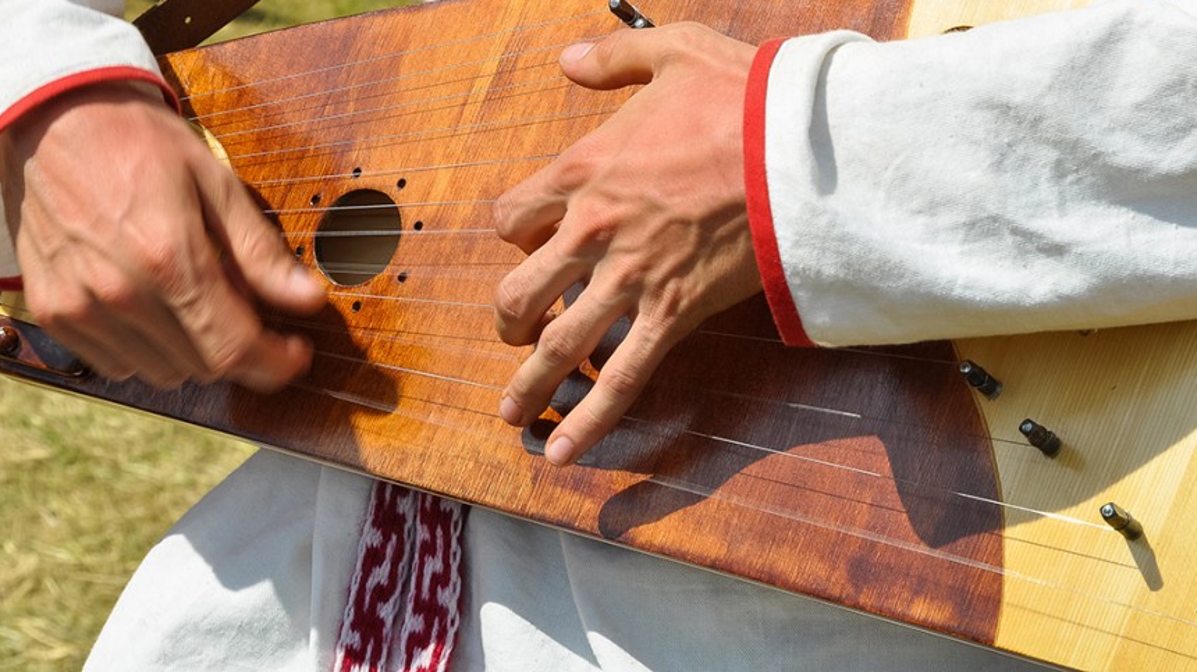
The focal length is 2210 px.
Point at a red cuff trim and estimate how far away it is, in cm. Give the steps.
Pixel: (763, 198)
Edge pixels: (757, 48), (782, 340)
Size in the image = √((782 - 757)² + (340 - 48)²) = 293 px
Physical size ≈ 9.8 cm
Depth = focal length · physical size / size in the image = 2210 · 9.8 / 293 = 73.9 cm
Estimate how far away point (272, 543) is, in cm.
92.9
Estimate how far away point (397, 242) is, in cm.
92.0
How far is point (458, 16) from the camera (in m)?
0.93
